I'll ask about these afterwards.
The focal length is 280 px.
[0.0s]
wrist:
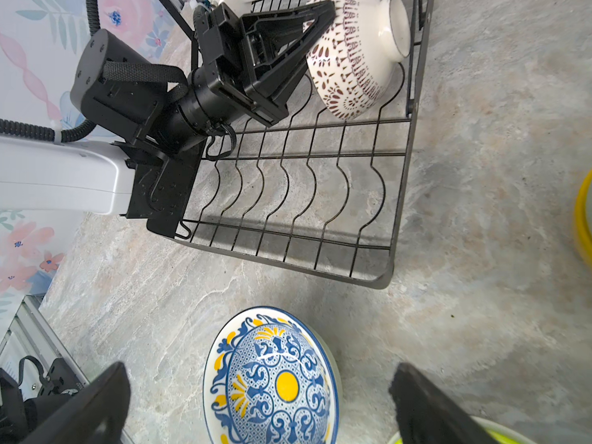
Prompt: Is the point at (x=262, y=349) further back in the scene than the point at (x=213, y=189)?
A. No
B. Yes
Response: A.

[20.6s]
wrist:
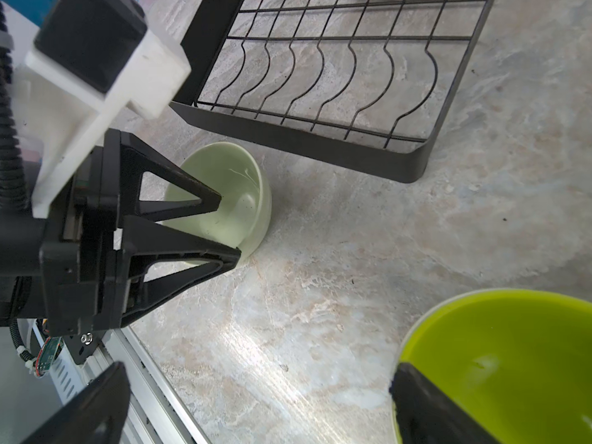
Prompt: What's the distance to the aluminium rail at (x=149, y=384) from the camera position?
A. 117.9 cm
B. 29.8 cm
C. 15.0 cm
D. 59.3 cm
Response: B.

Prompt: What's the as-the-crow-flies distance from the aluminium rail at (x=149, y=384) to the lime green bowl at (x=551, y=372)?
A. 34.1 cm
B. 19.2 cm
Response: A.

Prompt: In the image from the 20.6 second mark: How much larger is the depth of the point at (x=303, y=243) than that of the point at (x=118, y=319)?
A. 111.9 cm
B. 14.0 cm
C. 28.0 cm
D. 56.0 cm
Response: B.

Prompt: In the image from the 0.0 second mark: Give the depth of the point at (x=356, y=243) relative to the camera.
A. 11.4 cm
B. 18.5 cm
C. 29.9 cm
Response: C.

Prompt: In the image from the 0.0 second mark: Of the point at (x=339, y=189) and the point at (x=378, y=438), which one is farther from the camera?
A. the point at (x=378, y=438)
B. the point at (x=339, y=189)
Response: B.

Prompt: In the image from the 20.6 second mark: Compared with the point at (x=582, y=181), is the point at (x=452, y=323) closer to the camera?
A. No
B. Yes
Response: B.

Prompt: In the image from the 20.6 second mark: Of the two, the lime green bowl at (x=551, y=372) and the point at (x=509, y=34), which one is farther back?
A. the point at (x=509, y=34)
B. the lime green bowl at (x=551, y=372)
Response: A.

